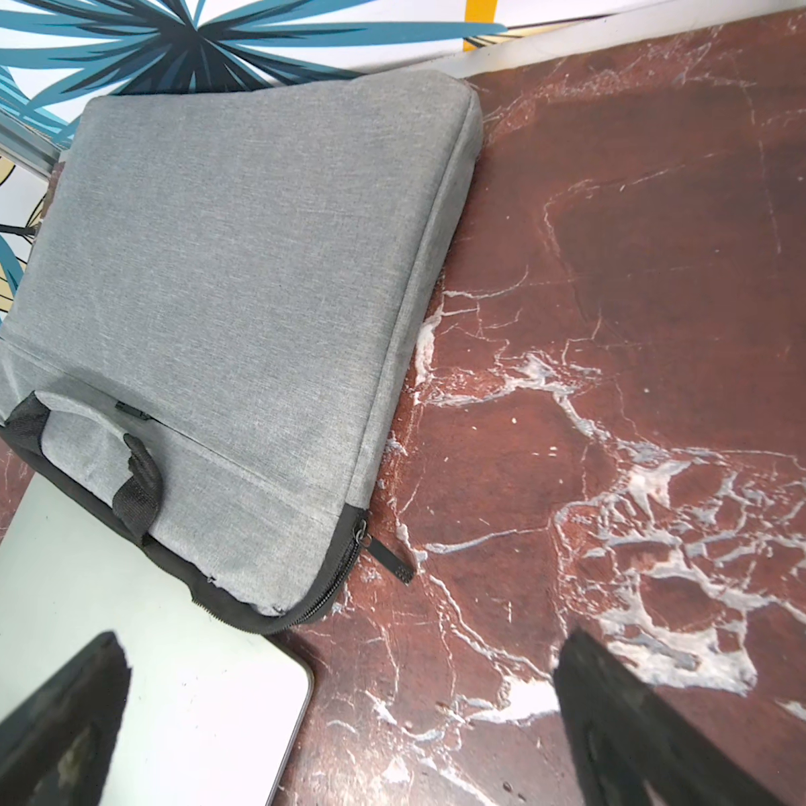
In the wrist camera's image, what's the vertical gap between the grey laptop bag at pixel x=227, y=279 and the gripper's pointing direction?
2cm up.
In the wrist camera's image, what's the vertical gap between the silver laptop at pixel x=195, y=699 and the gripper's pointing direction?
18cm down.
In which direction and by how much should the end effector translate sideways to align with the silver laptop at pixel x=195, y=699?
9cm left.
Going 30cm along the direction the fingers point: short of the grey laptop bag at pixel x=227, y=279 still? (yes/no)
No.
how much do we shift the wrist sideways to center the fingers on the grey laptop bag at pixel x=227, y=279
8cm left.
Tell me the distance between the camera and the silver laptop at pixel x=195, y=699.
Around 27cm.
